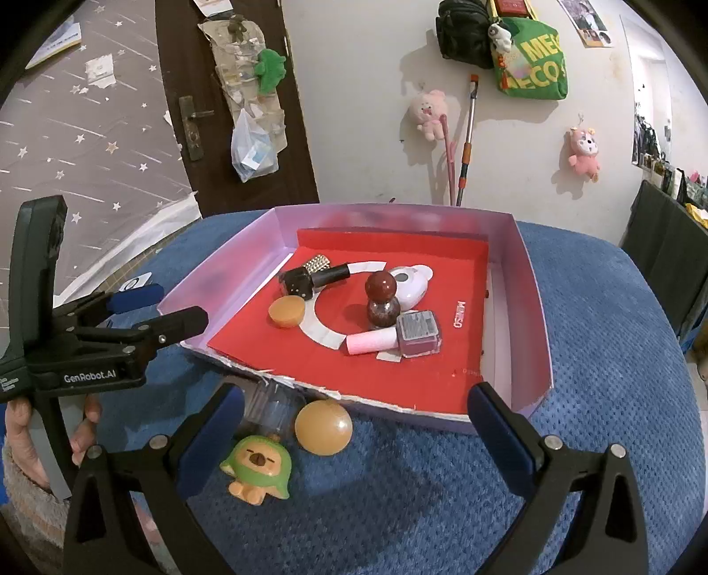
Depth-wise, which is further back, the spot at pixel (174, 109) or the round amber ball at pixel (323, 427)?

The spot at pixel (174, 109).

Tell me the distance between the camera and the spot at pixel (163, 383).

9.1 inches.

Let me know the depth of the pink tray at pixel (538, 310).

5.8 inches.

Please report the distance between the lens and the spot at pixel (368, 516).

5.1 inches.

